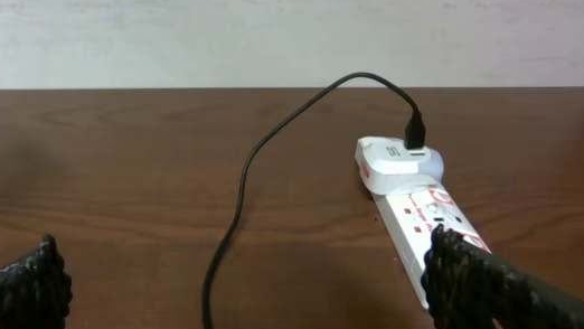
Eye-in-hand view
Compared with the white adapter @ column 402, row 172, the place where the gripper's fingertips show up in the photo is lower.
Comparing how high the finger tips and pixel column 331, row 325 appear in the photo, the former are higher.
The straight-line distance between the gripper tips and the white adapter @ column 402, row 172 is 265 millimeters.
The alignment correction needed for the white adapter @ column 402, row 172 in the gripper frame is 142 millimeters right and 85 millimeters down.
